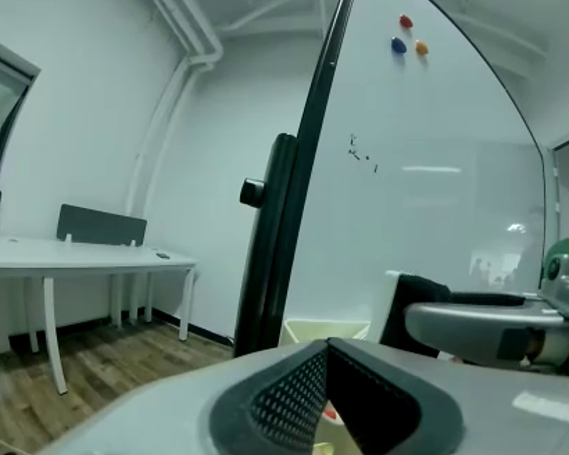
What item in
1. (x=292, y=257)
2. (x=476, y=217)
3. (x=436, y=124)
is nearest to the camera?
(x=292, y=257)

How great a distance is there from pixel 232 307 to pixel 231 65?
8.182 feet

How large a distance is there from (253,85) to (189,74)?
76.8 cm

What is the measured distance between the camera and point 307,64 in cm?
182.8

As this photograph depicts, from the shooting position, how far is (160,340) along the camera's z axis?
164.3 centimetres

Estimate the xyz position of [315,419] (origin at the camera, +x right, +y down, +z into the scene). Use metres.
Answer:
(0.011, 0.092, 0.077)

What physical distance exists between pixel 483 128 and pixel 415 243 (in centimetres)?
36.6

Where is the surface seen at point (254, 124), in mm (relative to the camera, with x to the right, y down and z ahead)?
(-297, -965, 1881)

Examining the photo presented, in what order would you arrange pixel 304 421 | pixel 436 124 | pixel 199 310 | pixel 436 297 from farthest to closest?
1. pixel 199 310
2. pixel 436 124
3. pixel 436 297
4. pixel 304 421

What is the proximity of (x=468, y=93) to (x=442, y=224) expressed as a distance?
1.074 ft

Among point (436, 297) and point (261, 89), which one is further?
point (261, 89)

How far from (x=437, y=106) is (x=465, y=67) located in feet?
0.808

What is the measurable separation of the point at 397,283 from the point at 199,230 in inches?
78.31

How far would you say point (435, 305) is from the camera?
10.8 cm

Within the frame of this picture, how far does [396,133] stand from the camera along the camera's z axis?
22.9cm

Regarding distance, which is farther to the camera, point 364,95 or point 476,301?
point 364,95

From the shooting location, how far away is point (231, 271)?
183.1cm

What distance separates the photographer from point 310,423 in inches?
2.88

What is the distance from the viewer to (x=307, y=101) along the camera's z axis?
0.200 metres

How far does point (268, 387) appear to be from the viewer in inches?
2.37

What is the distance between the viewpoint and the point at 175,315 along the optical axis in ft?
6.346

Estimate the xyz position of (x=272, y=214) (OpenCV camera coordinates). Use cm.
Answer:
(-1.0, -1.1, 17.6)

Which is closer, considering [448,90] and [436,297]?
[436,297]
